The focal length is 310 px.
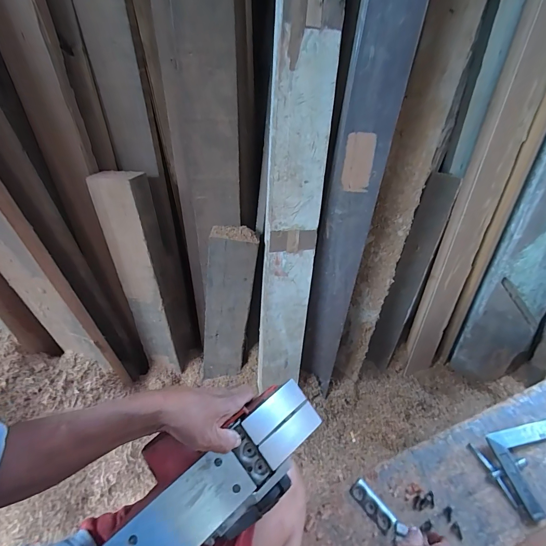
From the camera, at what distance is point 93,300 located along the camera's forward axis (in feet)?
2.96

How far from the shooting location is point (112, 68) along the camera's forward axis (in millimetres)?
616

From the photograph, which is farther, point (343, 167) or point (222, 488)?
point (343, 167)

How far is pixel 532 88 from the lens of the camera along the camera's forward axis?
0.74 meters

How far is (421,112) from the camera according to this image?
0.72 m

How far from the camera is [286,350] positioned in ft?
2.99

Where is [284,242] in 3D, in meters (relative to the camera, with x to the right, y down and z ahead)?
(0.028, -0.075, 0.755)

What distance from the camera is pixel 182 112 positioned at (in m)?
0.67

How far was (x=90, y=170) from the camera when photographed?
71.5cm

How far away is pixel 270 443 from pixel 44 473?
0.863 ft

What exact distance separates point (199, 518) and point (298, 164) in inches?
25.14

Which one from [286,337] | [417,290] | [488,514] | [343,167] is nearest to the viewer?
[488,514]

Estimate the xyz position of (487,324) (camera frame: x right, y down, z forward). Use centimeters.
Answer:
(76.4, 18.3, 108.7)

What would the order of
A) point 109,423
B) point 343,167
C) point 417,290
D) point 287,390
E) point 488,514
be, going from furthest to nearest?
point 417,290 > point 343,167 > point 488,514 > point 287,390 > point 109,423

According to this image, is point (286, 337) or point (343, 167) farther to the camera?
point (286, 337)

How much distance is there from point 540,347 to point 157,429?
4.446 ft

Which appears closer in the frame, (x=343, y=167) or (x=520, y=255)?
(x=343, y=167)

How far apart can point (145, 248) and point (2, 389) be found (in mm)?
499

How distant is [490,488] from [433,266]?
60.9 cm

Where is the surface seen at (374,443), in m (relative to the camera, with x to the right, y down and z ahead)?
(0.338, 0.569, 1.020)

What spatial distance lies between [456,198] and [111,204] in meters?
0.93

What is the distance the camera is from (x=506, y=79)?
2.493 ft

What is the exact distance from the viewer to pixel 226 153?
0.70 m
